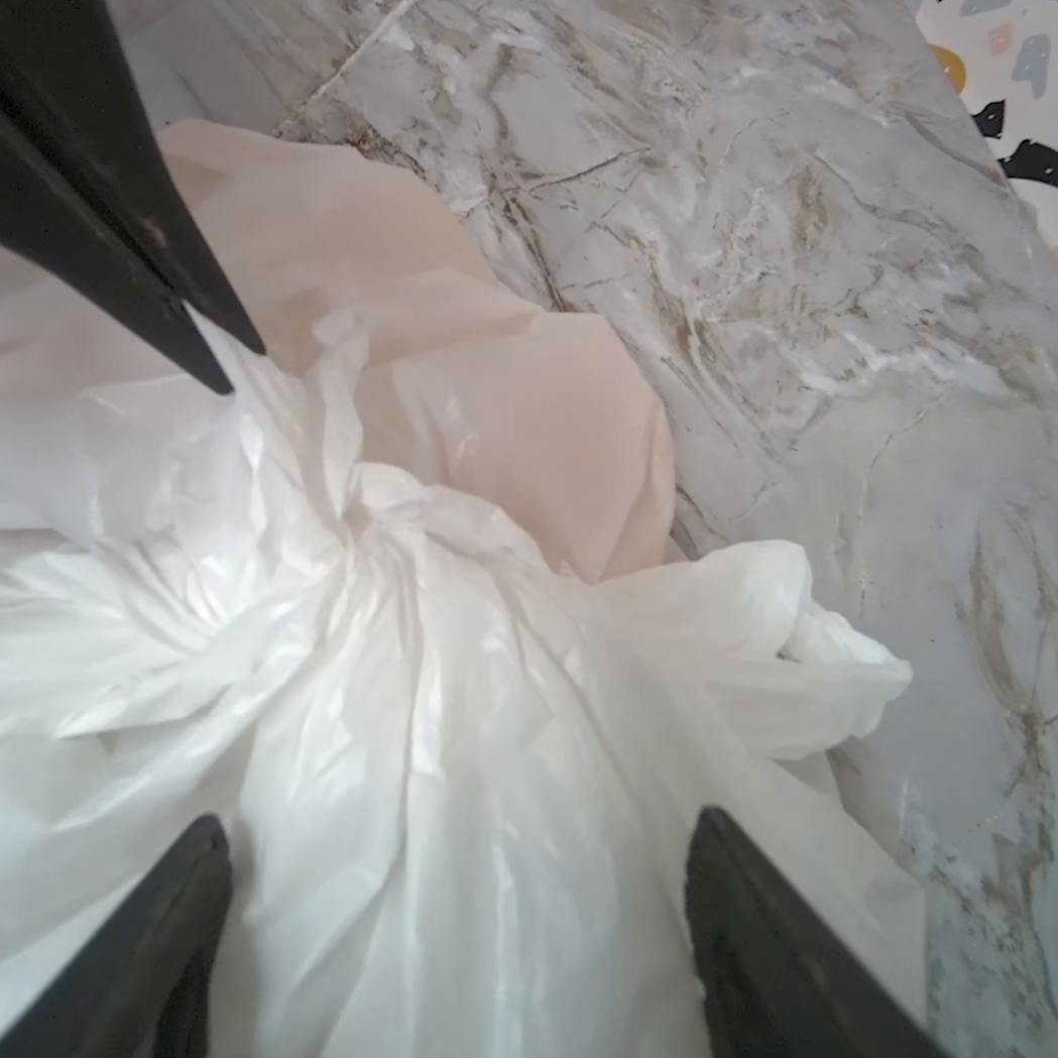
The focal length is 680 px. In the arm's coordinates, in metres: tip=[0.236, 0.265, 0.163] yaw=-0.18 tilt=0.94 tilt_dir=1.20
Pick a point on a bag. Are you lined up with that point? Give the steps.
Bag: pixel (217, 618)
Going straight down, the gripper lands at: (447, 844)
Gap right in the picture ≈ -0.038 m
Gap up in the picture ≈ 0.035 m
Picture right, in the arm's axes = (cos(yaw), sin(yaw)) = (cos(-0.18), sin(-0.18)) = (0.984, -0.179)
Picture up, in the arm's axes = (-sin(yaw), cos(yaw)) = (0.179, 0.984)
Move = gap right × picture right + gap up × picture up = -0.038 × (0.984, -0.179) + 0.035 × (0.179, 0.984) = (-0.031, 0.041) m
Goal = tip + move = (0.236, 0.265) + (-0.031, 0.041) = (0.205, 0.306) m
Distance to move = √((-0.031)² + 0.041²) = 0.051 m
Lined up (within 0.02 m)? 0.051 ≥ 0.02, so no
